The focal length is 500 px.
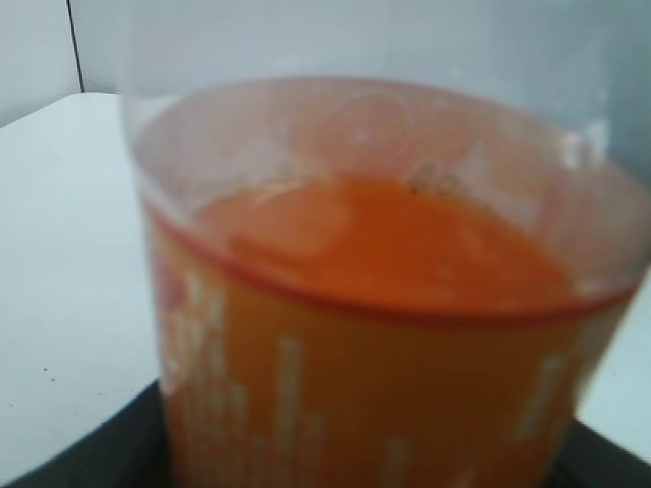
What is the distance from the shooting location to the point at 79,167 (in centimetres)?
43.6

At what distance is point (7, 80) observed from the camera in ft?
1.81

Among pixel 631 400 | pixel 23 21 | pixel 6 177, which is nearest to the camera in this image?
pixel 631 400

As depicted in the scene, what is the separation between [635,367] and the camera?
0.26m

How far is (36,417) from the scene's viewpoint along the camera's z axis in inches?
8.02

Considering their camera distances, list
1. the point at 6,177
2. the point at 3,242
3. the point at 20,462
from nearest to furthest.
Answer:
the point at 20,462 < the point at 3,242 < the point at 6,177

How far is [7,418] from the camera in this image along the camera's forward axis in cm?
20.1

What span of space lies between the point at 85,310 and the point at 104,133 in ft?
1.01

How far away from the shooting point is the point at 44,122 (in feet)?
1.78

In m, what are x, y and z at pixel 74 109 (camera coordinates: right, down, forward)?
(-0.293, -0.138, 0.590)

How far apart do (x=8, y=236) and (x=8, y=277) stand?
5.0 centimetres

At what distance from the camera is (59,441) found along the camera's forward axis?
0.20m

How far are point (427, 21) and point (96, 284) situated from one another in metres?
0.47

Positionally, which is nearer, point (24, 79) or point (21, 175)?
point (21, 175)

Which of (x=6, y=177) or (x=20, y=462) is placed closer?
(x=20, y=462)

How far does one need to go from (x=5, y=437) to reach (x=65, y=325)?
0.07m

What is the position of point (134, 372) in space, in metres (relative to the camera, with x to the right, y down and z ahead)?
(-0.086, 0.066, 0.228)

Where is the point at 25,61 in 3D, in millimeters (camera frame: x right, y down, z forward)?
(-342, -189, 576)

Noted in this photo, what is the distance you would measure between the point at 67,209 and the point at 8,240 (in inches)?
2.09

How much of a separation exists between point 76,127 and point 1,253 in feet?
0.89

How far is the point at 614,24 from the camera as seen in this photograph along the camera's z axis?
0.57m

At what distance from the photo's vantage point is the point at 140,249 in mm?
324

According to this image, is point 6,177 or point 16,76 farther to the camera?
point 16,76
